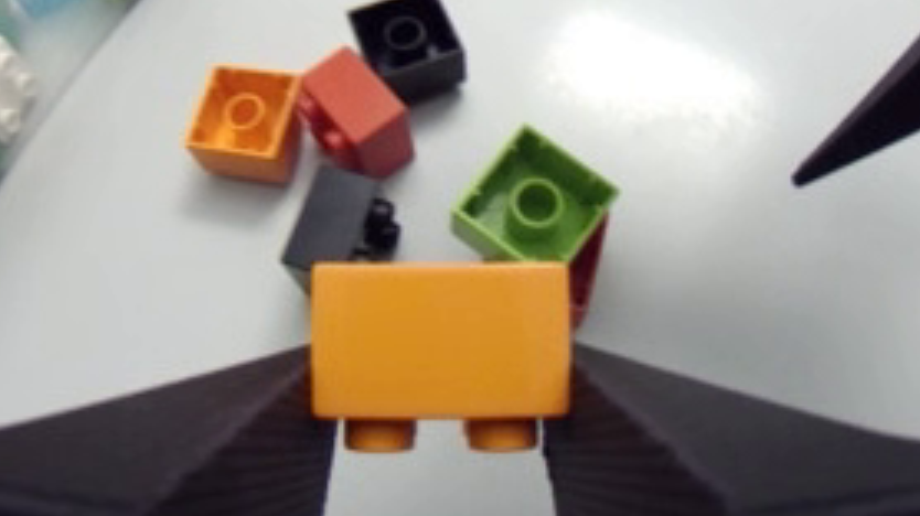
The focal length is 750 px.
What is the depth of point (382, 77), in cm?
23.6
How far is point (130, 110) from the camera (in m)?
0.266
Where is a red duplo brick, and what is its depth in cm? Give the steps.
Pixel: (355, 117)
Edge pixels: (312, 67), (395, 166)
Apparent size = sqrt((395 - 312)^2 + (166 - 67)^2) = 129 px
Actual size ≈ 4.0 cm
Depth = focal length * actual size / apparent size = 750 * 4.0 / 129 = 23.3 cm
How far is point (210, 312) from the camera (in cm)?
22.8
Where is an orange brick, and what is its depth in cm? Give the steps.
Pixel: (438, 335)
Edge pixels: (312, 355), (570, 355)
Apparent size = 570 - 312 = 258 px
Actual size ≈ 3.1 cm
Depth = focal length * actual size / apparent size = 750 * 3.1 / 258 = 9.0 cm
